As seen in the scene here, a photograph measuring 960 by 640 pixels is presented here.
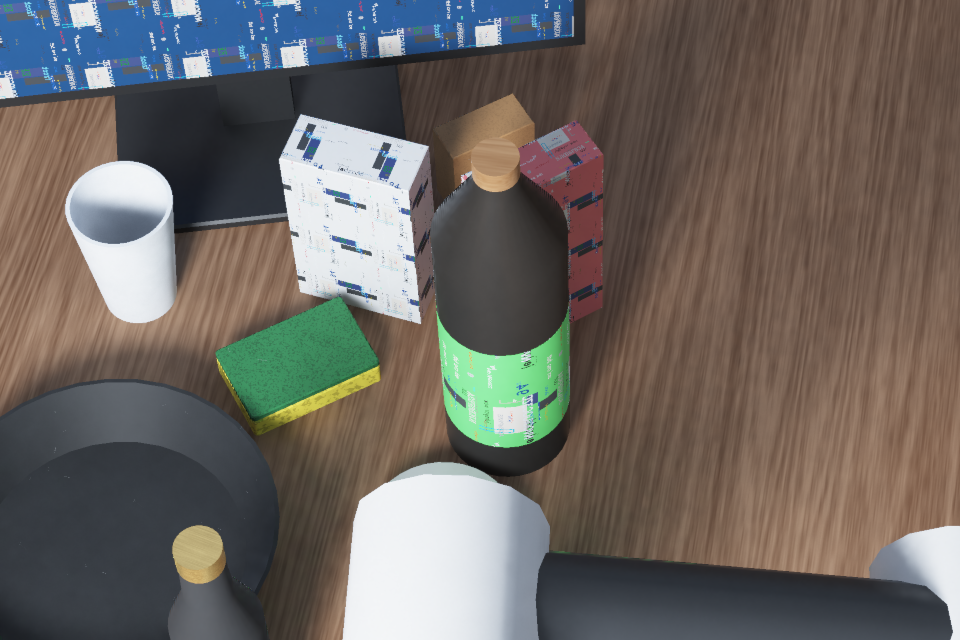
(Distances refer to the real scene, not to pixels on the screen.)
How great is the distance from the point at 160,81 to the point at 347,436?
0.306m

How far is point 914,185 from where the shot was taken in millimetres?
1985

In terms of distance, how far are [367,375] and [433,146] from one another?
22.2cm

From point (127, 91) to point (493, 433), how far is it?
398 millimetres

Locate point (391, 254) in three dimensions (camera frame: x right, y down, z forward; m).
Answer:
(-0.062, -0.046, 1.866)

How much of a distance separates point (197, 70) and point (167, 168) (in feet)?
0.300

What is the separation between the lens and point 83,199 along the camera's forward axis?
1.884 m

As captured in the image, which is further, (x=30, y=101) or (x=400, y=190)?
(x=30, y=101)

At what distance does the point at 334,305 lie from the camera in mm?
1910

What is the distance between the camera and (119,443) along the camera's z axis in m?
1.877

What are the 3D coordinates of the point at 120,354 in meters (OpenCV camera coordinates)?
(-0.261, 0.025, 1.924)

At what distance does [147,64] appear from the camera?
6.367 feet

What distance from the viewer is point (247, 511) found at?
183.2 cm

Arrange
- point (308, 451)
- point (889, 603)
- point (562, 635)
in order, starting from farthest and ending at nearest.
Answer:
point (308, 451) > point (889, 603) > point (562, 635)

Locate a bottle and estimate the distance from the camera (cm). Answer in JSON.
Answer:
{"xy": [503, 315], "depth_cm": 168.8}

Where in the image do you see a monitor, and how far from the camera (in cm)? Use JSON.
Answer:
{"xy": [249, 77], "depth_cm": 196.7}

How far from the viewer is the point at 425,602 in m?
1.230

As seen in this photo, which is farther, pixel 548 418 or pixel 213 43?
pixel 213 43

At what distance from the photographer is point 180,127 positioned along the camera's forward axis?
2.027 metres
